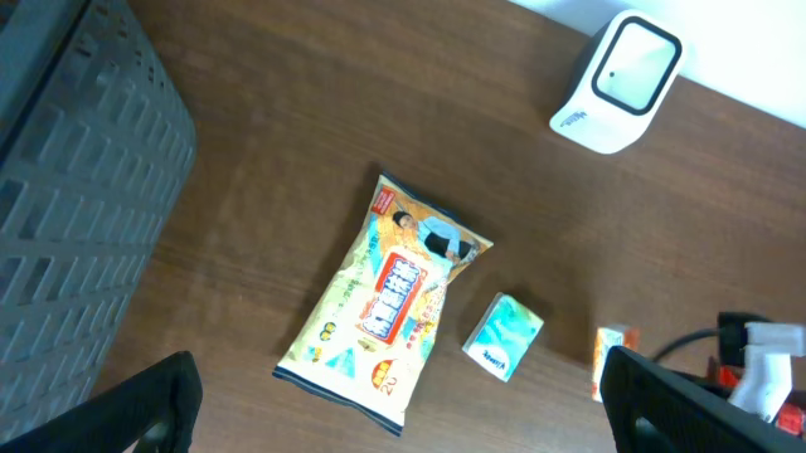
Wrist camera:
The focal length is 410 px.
Increasing the gripper's distance from the grey lattice crate seen at (98, 142) requires a lateral move to the right.
The bag seen at (357, 356) sits, compared with the grey lattice crate seen at (98, 142), to the right in the photo.
The vertical direction in the picture that takes the grey lattice crate seen at (98, 142) to the bag seen at (357, 356) is down.
Compared with the bag seen at (357, 356), the grey lattice crate seen at (98, 142) is, in distance from the camera, closer.
